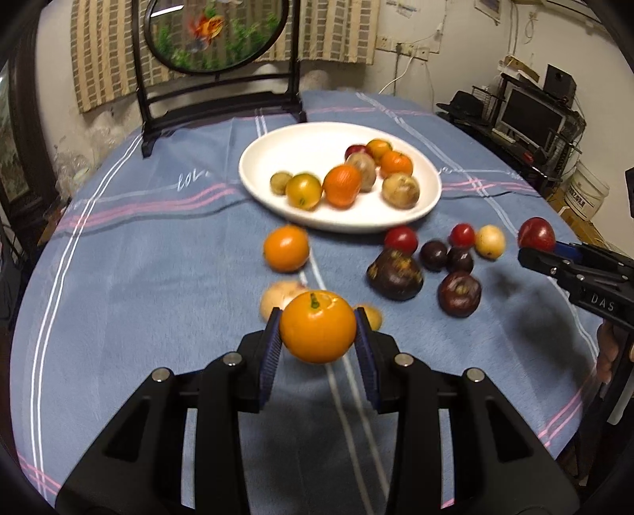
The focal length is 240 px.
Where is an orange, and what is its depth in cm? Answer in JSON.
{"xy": [317, 322], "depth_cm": 9.5}
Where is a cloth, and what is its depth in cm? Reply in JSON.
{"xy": [150, 274], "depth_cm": 19.5}
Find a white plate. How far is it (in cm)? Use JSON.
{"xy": [313, 147], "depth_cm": 35.3}
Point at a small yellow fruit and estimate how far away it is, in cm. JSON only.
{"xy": [489, 238], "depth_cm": 21.7}
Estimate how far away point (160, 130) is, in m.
0.411
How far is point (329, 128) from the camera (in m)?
0.368
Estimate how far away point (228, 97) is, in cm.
43.0
